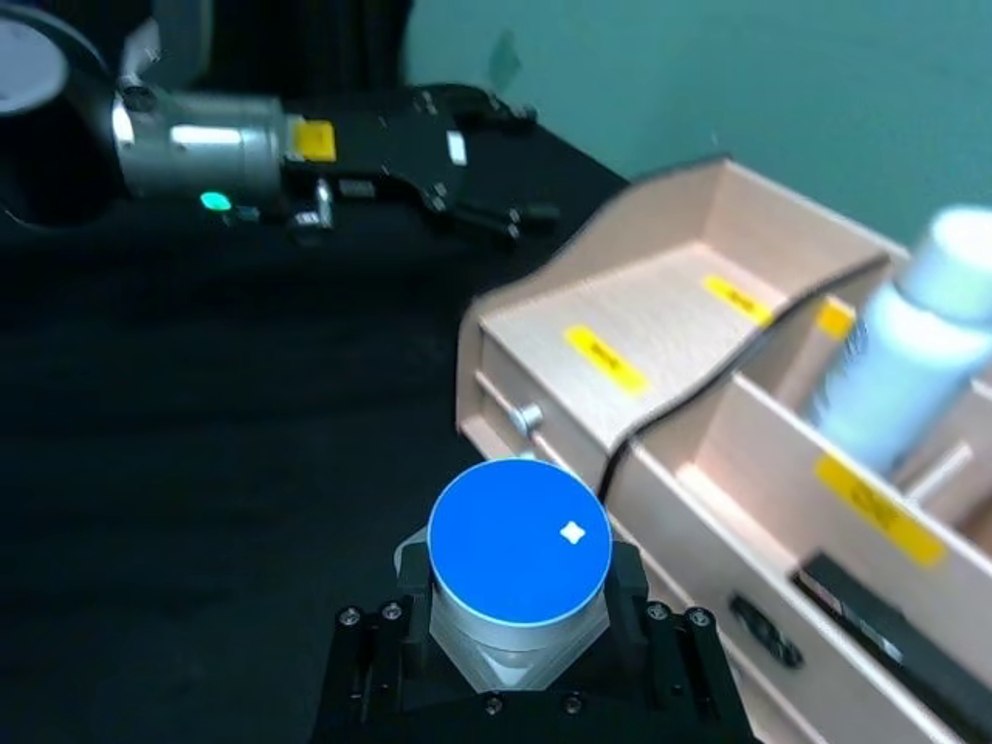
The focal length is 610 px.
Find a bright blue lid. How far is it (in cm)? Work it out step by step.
Pixel: (520, 540)
Edges: (428, 543), (611, 543)
Span in pixels = 611 - 428 = 183 px
Physical span ~ 4.6 cm
Depth = focal length * physical span / span in pixels = 610 * 4.6 / 183 = 15.3 cm
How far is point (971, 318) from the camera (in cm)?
19.7
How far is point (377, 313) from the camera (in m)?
0.45
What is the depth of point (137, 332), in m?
0.41
